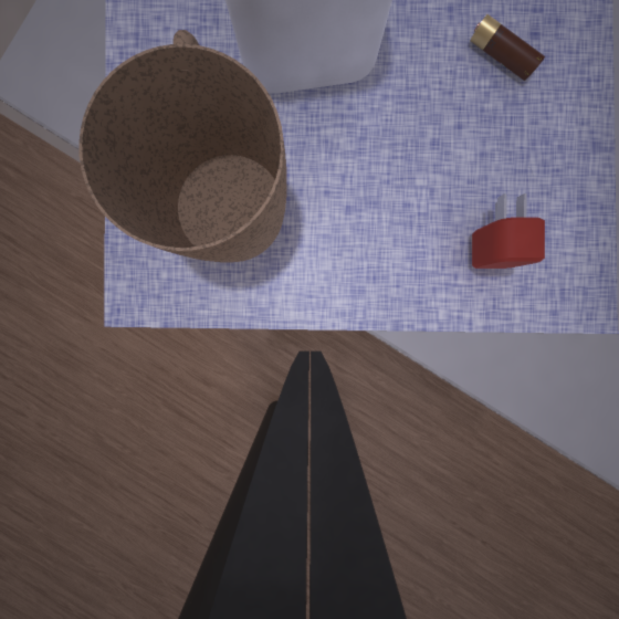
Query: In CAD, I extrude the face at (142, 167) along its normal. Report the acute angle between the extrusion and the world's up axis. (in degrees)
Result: around 84 degrees
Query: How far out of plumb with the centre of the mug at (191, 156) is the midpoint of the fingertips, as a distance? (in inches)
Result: around 5in
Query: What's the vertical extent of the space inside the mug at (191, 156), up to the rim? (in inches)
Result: around 3in
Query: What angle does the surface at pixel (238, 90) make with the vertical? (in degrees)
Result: around 2 degrees
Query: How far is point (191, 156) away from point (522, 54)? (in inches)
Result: around 9in
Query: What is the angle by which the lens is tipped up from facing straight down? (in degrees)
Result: around 1 degree
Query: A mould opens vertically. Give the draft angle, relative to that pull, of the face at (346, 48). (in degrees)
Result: around 0 degrees
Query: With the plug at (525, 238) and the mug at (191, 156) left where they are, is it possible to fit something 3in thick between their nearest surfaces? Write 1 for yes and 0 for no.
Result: 1
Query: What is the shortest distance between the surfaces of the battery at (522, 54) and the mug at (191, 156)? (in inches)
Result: around 7in
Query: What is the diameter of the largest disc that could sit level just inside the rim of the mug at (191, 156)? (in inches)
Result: around 4in
